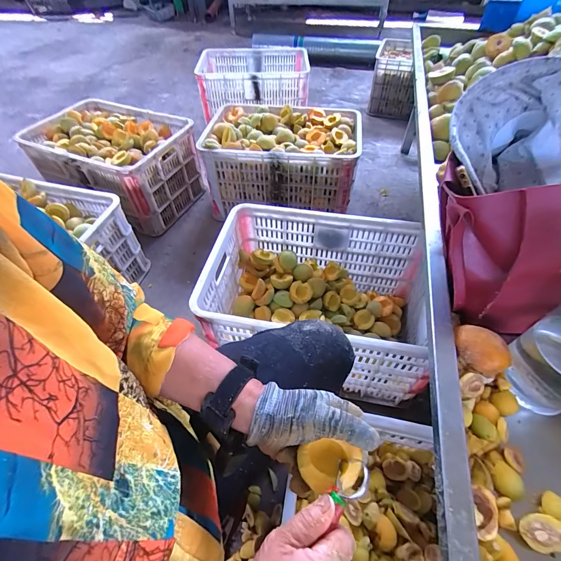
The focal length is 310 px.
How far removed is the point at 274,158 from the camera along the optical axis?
38.30 inches

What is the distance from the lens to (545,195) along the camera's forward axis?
341 millimetres

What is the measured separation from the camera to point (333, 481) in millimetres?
281

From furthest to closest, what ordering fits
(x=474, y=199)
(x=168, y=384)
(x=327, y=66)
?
1. (x=327, y=66)
2. (x=474, y=199)
3. (x=168, y=384)

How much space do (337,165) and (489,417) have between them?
784mm

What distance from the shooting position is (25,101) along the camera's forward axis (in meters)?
1.81

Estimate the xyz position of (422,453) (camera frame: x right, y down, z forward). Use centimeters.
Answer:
(24.0, 29.2, 52.6)

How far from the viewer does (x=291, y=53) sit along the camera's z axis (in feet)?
5.23

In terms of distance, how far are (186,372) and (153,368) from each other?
32 millimetres

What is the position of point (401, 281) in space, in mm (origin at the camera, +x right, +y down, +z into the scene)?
(358, 3, 922)

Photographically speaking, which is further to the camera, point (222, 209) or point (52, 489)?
point (222, 209)

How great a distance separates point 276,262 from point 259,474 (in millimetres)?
521

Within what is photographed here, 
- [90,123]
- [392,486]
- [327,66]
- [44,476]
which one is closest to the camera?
[44,476]

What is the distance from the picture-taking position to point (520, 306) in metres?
0.42

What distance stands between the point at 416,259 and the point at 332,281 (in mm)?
231

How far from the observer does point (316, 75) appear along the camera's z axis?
2232 mm

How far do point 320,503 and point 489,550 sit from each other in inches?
7.16

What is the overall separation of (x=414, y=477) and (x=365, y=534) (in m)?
0.12

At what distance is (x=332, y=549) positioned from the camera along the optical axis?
23.9 cm

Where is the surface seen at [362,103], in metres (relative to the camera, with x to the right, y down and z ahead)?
(0.488, -1.060, 1.870)

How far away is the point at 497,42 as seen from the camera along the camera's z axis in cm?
88.3

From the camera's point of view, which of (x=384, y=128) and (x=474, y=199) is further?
(x=384, y=128)

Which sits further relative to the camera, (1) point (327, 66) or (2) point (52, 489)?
(1) point (327, 66)
